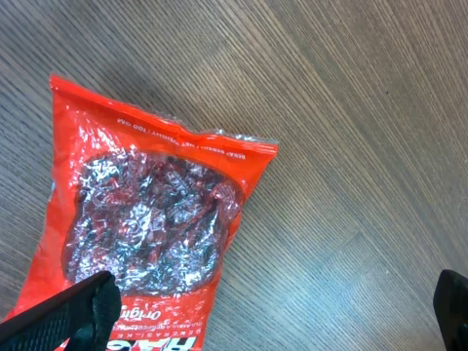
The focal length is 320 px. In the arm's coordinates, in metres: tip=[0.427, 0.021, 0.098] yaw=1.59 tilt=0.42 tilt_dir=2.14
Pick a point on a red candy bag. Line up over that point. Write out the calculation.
Red candy bag: pixel (154, 180)
Going straight down, the gripper lands at: (221, 204)
Error right in the image ≈ -0.033 m
Error up in the image ≈ 0.017 m
Image right, in the arm's axes = (cos(yaw), sin(yaw)) = (cos(1.59), sin(1.59)) = (-0.019, 1.000)
Image up, in the arm's axes = (-sin(yaw), cos(yaw)) = (-1.000, -0.019)
Move = error right × image right + error up × image up = -0.033 × (-0.019, 1.000) + 0.017 × (-1.000, -0.019) = (-0.016, -0.033) m
New position = tip + move = (0.427, 0.021) + (-0.016, -0.033) = (0.411, -0.012) m
Distance to move = √((-0.016)² + (-0.033)²) = 0.037 m
Lined up to begin with (within 0.02 m)? 0.037 ≥ 0.02, so no
